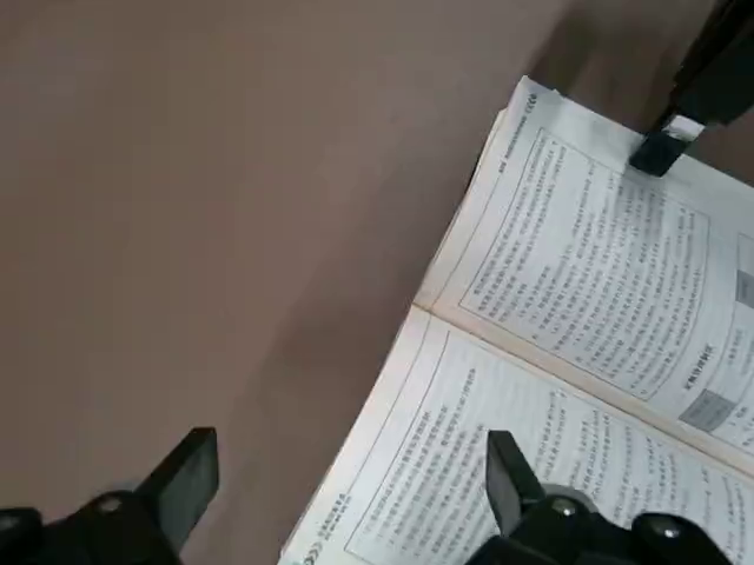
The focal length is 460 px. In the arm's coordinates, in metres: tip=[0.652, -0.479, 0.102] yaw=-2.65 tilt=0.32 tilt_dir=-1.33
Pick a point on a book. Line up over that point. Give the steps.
Book: pixel (566, 353)
Where the gripper would land: (353, 419)
Error right in the image ≈ 0.117 m
Error up in the image ≈ 0.032 m
Image right, in the arm's axes = (cos(yaw), sin(yaw)) = (cos(-2.65), sin(-2.65)) = (-0.882, -0.472)
Image up, in the arm's axes = (-sin(yaw), cos(yaw)) = (0.472, -0.882)
Move = error right × image right + error up × image up = 0.117 × (-0.882, -0.472) + 0.032 × (0.472, -0.882) = (-0.088, -0.083) m
New position = tip + move = (0.652, -0.479) + (-0.088, -0.083) = (0.564, -0.562) m
Distance to move = √((-0.088)² + (-0.083)²) = 0.121 m
Lined up before moving (within 0.02 m)? 0.121 ≥ 0.02, so no
